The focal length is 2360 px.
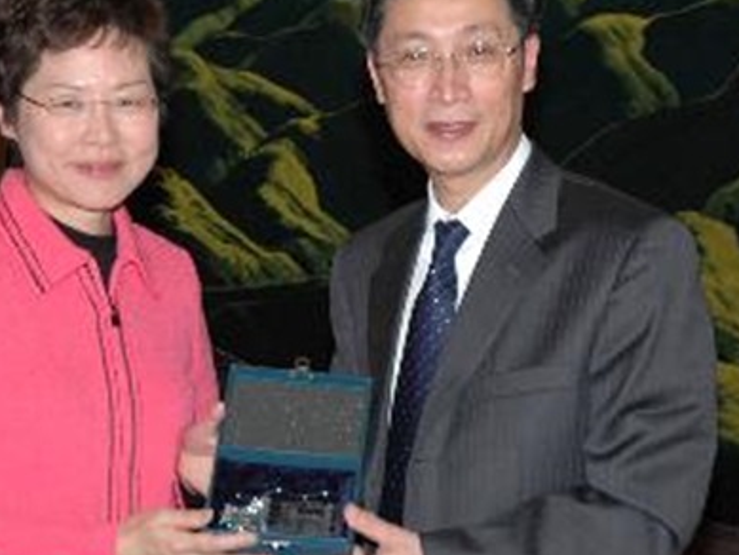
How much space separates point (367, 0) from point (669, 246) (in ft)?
1.52

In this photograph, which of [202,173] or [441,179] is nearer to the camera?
[441,179]

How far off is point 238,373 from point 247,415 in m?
0.05

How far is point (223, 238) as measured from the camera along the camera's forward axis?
21.0ft

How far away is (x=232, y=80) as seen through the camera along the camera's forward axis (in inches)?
254

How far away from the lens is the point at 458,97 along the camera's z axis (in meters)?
2.59

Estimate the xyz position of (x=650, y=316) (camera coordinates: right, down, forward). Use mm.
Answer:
(298, 41, 2506)

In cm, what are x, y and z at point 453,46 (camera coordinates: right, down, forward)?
(9, -25, 260)

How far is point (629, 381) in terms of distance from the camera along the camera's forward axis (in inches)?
98.6

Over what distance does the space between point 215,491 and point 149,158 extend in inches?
14.6

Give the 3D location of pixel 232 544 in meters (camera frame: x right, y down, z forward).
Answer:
(-0.14, 0.28, 2.47)

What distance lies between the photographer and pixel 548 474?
2528 mm

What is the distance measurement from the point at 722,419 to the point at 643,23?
1081mm

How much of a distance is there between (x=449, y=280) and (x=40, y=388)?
475 mm

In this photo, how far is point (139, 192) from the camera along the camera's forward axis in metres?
6.33

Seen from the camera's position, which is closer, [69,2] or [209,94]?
[69,2]

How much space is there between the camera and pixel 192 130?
6.44 m

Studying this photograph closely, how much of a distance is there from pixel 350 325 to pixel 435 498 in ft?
1.09

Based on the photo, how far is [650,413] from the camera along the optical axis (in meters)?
2.50

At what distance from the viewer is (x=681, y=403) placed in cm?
251

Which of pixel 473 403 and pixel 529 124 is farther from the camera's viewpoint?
pixel 529 124
